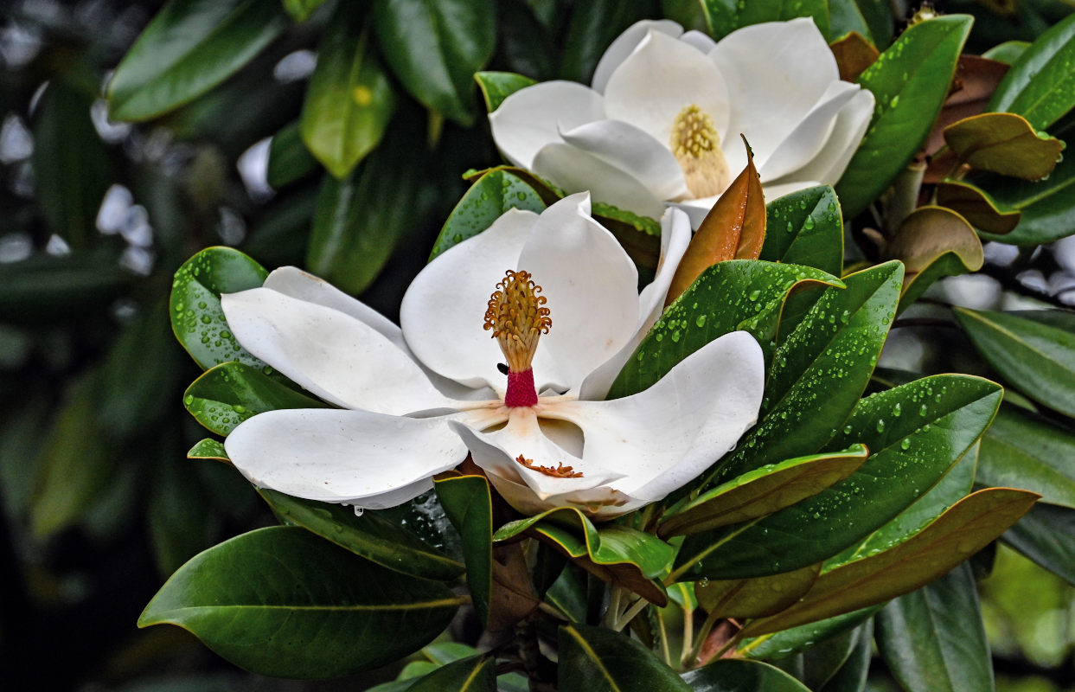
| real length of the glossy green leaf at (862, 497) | 13.4 cm |
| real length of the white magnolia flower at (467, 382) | 20.4 cm |
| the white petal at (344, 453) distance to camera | 54.4 cm |
